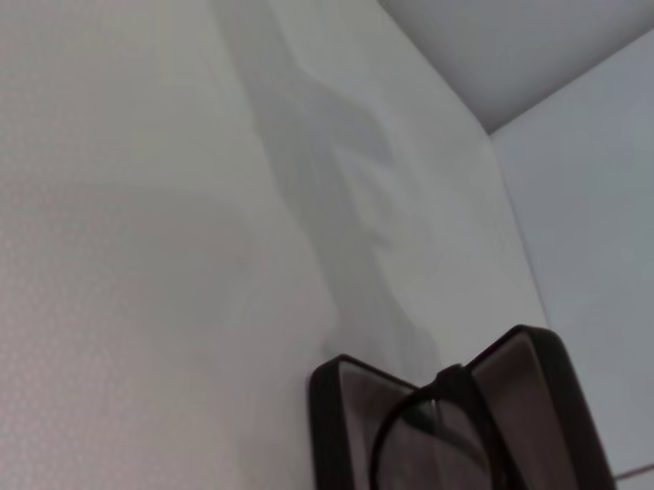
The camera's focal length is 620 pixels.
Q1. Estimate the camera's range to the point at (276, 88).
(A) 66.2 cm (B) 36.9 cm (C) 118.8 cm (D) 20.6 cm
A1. B

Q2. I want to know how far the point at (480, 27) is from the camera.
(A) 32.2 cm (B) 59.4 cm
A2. B

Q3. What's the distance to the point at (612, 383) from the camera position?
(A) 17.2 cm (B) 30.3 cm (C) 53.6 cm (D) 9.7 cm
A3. C

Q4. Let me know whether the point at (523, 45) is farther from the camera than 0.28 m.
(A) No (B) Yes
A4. B

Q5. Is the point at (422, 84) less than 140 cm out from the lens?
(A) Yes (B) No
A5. A

